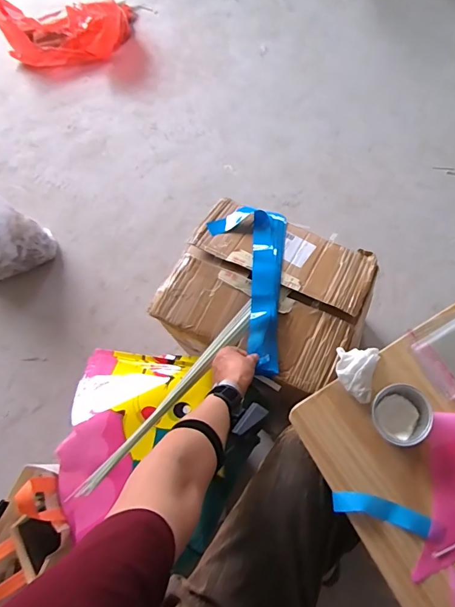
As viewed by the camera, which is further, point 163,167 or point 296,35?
point 296,35

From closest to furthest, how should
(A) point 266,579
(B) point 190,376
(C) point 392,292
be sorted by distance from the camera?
(A) point 266,579 → (B) point 190,376 → (C) point 392,292

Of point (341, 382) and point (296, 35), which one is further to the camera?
point (296, 35)

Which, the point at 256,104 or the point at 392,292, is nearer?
the point at 392,292

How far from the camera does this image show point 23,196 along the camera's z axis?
5.404ft

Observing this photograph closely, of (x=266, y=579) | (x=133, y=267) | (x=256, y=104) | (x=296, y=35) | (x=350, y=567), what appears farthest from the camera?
(x=296, y=35)

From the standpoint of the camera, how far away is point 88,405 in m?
0.920

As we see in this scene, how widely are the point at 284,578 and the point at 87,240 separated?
1.217m

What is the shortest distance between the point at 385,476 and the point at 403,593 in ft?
0.452

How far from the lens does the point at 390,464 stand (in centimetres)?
54.6

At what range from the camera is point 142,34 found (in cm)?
184.9

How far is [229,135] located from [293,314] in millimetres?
929

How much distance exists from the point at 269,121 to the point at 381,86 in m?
0.515

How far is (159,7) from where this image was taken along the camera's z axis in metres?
1.984

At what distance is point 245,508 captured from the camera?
1.871 feet

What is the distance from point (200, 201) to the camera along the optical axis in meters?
1.395

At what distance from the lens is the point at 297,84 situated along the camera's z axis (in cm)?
159.7

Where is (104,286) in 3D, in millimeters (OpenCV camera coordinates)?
(-377, -57, 1362)

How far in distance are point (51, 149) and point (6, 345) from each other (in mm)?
785

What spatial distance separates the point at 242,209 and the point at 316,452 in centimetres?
58.7

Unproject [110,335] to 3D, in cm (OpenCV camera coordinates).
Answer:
(-34.0, 9.5, 129.7)

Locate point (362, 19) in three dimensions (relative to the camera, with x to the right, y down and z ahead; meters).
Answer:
(0.631, -1.315, 1.753)

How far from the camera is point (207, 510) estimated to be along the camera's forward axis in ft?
2.790
